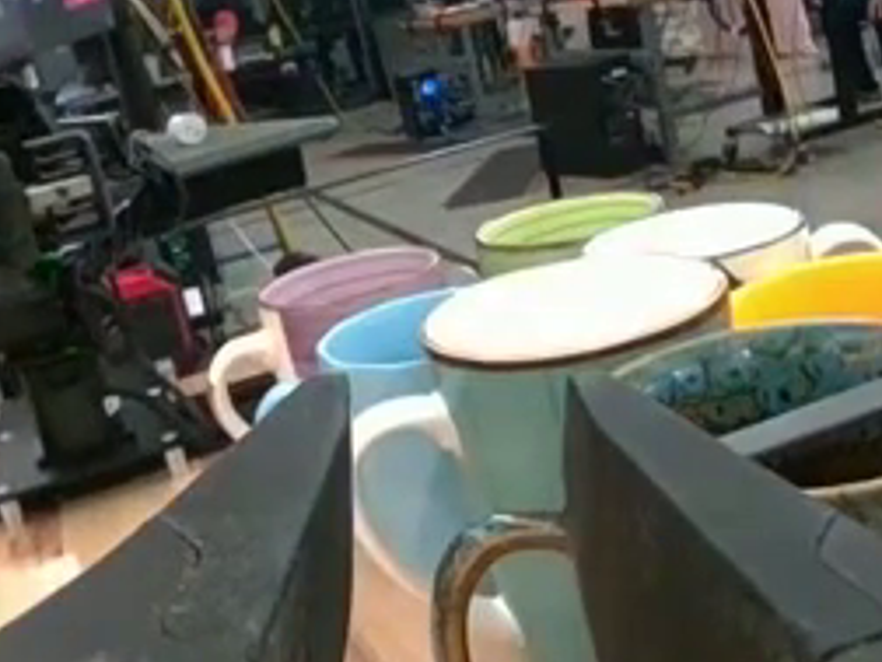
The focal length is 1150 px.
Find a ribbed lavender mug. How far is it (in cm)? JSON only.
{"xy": [344, 285], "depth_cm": 52.8}
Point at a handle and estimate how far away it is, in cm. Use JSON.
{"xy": [834, 243], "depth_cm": 42.5}
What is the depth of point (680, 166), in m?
4.410
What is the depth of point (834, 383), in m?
0.303
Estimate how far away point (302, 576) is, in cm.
7.3
